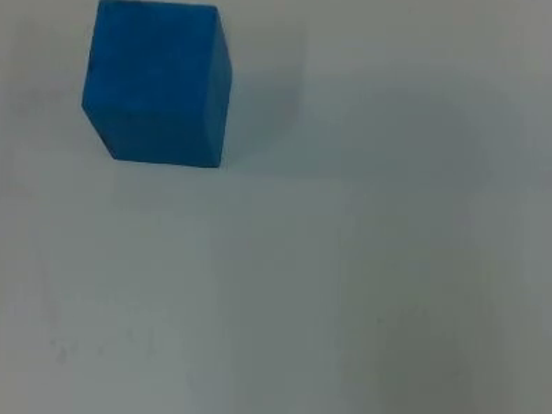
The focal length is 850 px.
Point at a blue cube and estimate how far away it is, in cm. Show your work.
Location: (158, 81)
Edge pixels: (151, 161), (164, 3)
Size in the image = √((164 − 151)² + (161 − 3)²) = 159 px
Actual size ≈ 6.6 cm
Depth = focal length × actual size ÷ size in the image = 850 × 6.6 ÷ 159 = 35.3 cm
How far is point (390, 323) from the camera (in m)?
0.37
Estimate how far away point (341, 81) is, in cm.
40.1
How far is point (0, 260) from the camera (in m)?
0.38
